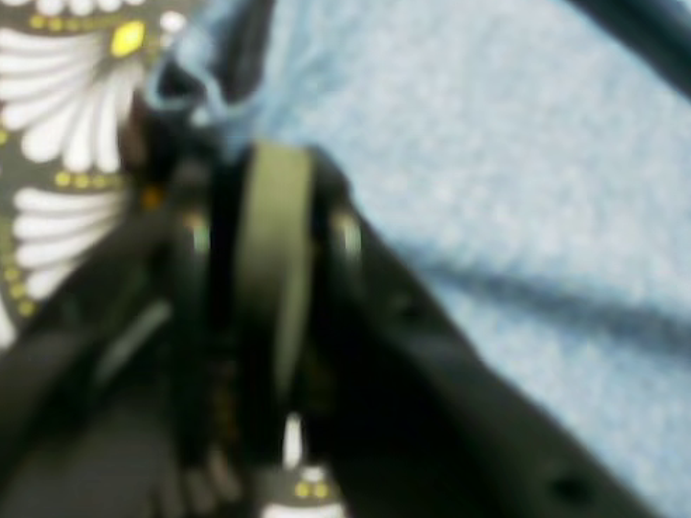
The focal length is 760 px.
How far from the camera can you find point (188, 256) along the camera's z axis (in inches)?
3.69

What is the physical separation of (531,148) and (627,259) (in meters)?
0.025

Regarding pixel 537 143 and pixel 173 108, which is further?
pixel 537 143

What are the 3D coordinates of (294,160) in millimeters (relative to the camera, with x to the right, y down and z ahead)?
(-7, -14, 106)

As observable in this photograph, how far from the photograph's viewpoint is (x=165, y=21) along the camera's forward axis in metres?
0.125

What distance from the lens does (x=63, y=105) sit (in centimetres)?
11.6

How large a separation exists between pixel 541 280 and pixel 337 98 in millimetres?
46

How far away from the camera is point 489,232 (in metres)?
0.131

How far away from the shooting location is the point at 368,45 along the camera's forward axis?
0.437 feet

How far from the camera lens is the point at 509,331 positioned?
0.133 meters

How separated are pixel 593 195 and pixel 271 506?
0.079m

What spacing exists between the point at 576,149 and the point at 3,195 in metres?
0.100

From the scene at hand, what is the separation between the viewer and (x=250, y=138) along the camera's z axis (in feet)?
0.381

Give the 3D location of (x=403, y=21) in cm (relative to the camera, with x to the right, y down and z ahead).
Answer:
(1.0, -4.2, 13.8)

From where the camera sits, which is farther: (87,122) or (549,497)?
(87,122)

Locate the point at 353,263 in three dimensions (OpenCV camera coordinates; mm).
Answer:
(1, 0, 95)

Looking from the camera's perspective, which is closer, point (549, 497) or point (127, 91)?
point (549, 497)

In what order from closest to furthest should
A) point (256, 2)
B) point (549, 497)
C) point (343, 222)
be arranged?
point (549, 497) → point (343, 222) → point (256, 2)

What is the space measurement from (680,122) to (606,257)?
0.038 m

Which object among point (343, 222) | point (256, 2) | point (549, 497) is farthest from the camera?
point (256, 2)

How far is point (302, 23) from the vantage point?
4.99 inches

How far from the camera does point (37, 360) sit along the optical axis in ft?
0.239
